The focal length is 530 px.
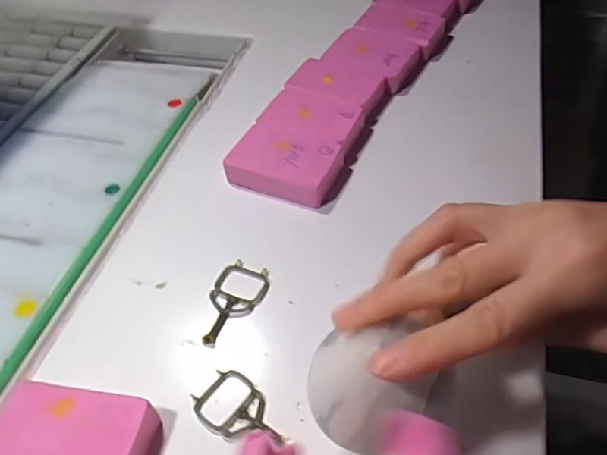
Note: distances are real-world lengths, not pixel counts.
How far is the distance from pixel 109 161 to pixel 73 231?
0.06 metres

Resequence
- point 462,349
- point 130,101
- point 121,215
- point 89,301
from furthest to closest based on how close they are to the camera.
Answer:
1. point 130,101
2. point 121,215
3. point 89,301
4. point 462,349

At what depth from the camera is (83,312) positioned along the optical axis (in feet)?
1.02

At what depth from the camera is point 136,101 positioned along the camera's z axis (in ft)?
1.39

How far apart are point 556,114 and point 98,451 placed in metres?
0.80

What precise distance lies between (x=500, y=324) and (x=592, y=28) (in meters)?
0.70

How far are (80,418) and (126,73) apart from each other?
30.9cm

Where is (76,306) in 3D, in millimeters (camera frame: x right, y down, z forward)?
(-131, 46, 311)

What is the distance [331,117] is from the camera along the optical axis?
373 mm

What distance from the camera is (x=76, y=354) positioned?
0.982 ft

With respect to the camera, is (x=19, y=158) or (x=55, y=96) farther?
(x=55, y=96)

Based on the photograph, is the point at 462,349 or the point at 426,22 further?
the point at 426,22

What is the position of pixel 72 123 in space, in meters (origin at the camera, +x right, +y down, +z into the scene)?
(-0.174, -0.078, 0.406)

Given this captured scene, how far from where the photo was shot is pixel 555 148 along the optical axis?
0.84m

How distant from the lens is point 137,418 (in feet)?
0.80

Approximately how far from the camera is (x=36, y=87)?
463 millimetres

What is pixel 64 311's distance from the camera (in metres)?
0.31

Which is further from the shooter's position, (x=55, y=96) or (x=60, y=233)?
(x=55, y=96)

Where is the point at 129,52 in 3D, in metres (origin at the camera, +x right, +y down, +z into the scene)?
(-0.170, -0.172, 0.525)

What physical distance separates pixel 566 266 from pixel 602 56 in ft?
2.37

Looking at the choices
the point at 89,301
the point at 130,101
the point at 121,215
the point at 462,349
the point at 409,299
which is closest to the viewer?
the point at 462,349

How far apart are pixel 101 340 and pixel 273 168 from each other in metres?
0.15

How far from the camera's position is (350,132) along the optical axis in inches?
14.29
